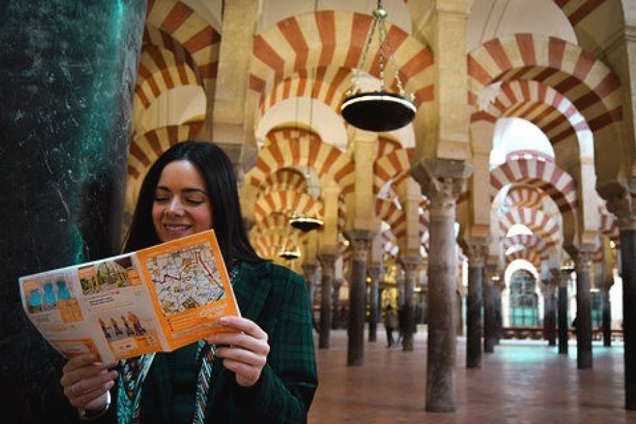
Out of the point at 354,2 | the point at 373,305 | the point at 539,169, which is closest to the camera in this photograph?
the point at 354,2

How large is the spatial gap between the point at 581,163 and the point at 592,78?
12.1 feet

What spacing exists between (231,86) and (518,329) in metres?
19.6

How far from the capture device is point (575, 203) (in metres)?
11.4

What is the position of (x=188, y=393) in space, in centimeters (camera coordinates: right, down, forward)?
(-25, 35, 113)

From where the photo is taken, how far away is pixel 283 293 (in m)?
1.22

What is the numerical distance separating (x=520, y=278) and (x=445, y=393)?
25.4m

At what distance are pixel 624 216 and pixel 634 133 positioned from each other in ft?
3.30

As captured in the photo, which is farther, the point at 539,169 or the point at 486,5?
the point at 539,169

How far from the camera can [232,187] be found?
49.6 inches

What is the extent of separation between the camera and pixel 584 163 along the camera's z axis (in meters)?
10.7

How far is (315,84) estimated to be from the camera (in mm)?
10589

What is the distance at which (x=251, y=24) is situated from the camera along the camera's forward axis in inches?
254

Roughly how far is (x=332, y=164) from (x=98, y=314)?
11302 millimetres

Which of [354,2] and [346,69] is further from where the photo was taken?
[346,69]

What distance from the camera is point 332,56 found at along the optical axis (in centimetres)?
734

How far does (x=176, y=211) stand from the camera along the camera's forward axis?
1.19 metres

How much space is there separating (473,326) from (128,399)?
9968 millimetres

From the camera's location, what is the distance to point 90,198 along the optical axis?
3.92 ft

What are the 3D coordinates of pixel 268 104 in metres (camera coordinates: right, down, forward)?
(-0.87, -1.89, 10.18)

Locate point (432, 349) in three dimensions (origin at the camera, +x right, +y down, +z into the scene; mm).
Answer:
(1208, 1452, 6076)

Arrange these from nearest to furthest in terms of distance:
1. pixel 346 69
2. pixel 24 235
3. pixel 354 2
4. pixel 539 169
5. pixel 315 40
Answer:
pixel 24 235, pixel 315 40, pixel 354 2, pixel 346 69, pixel 539 169

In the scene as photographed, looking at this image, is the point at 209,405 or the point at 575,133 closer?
the point at 209,405
